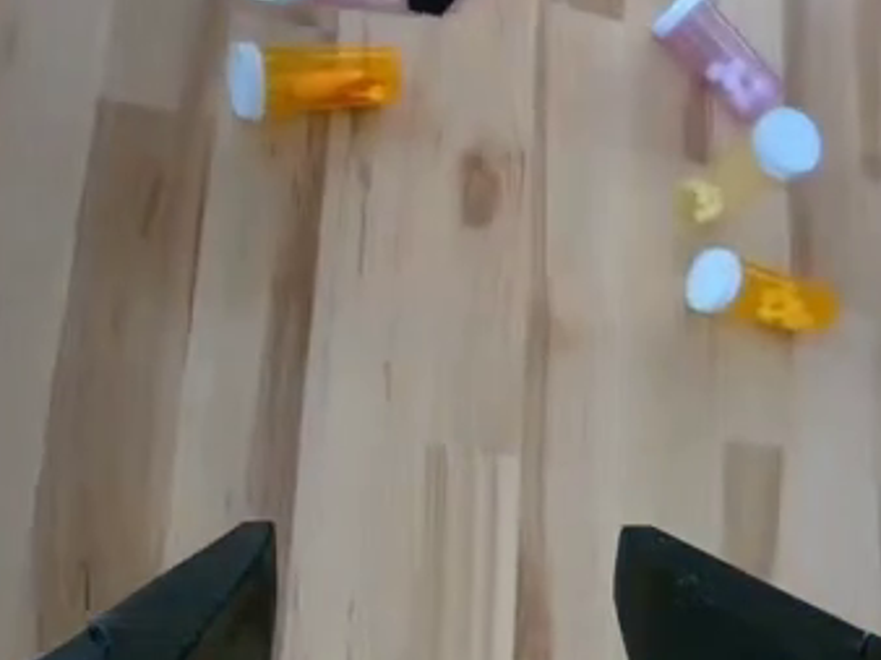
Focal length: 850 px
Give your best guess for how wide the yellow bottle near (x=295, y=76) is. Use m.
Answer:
Around 0.023 metres
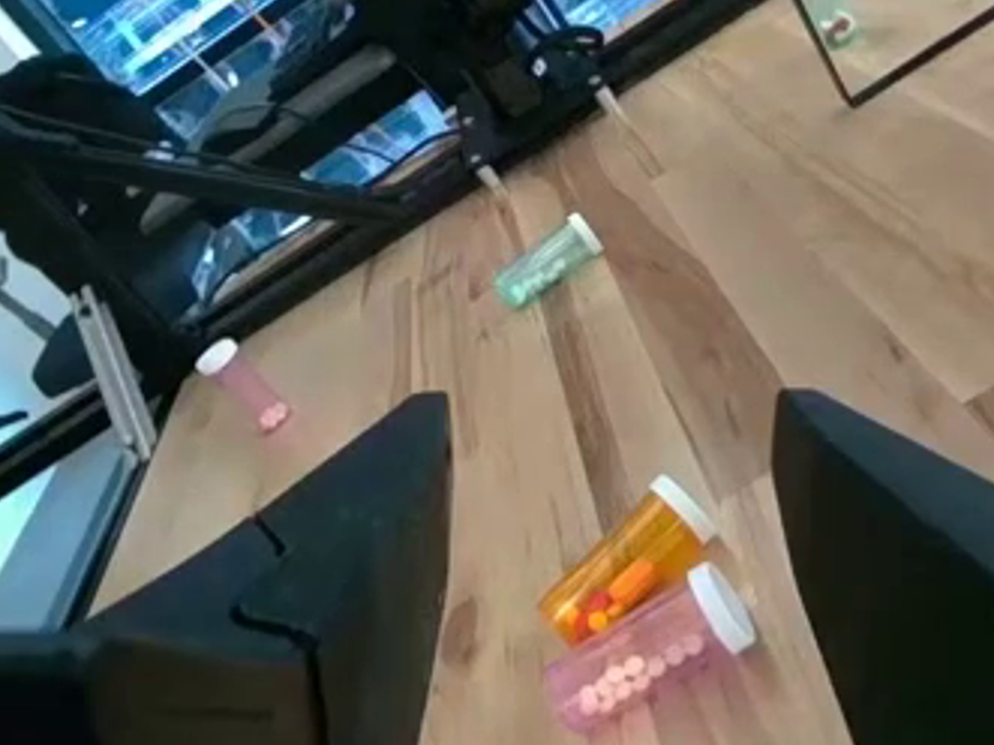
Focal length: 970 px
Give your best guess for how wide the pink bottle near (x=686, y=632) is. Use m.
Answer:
Around 0.025 metres
